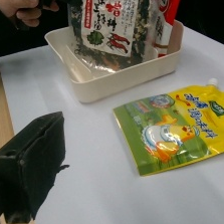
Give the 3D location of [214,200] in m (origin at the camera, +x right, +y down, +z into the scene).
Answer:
(0.117, 0.101, 0.240)

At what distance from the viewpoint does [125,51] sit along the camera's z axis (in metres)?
0.386

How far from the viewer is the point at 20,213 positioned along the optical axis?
6.9 centimetres

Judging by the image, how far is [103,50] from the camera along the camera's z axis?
0.399 metres

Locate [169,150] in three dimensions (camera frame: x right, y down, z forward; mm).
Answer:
(74, 49, 278)

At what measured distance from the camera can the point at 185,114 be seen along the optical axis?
31.9cm

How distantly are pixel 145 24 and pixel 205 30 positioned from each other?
139.0 centimetres

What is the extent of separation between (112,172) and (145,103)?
0.123 metres

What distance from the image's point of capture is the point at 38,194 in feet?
0.242

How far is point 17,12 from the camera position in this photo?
0.405 m

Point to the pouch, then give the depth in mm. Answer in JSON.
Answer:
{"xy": [180, 126], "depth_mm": 302}

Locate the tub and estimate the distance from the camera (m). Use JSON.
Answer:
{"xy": [114, 81], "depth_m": 0.378}

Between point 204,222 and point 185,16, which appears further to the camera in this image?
point 185,16

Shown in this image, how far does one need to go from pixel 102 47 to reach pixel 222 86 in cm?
23.4

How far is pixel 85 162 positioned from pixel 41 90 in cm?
20.3

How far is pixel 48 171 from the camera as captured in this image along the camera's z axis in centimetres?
8.0

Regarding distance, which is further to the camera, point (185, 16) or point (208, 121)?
point (185, 16)

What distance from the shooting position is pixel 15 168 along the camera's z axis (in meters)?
0.064

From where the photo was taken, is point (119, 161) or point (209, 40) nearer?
point (119, 161)
